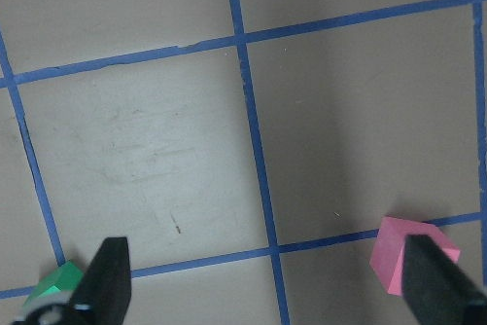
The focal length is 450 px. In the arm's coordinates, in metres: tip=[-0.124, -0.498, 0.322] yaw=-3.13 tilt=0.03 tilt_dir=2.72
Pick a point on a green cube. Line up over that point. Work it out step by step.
Green cube: at (55, 281)
Going straight down, the gripper lands at: (242, 102)
Error right in the picture ≈ -0.198 m
Error up in the picture ≈ -0.180 m
Picture right, in the arm's axes = (cos(yaw), sin(yaw)) = (cos(-3.13), sin(-3.13)) = (-1.000, -0.012)
Picture up, in the arm's axes = (-sin(yaw), cos(yaw)) = (0.012, -1.000)
Move = error right × picture right + error up × picture up = -0.198 × (-1.000, -0.012) + (-0.180) × (0.012, -1.000) = (0.196, 0.182) m
New position = tip + move = (-0.124, -0.498) + (0.196, 0.182) = (0.072, -0.316) m
Distance to move = √(0.196² + 0.182²) = 0.267 m
Lined up to begin with (within 0.02 m)? 0.267 ≥ 0.02, so no
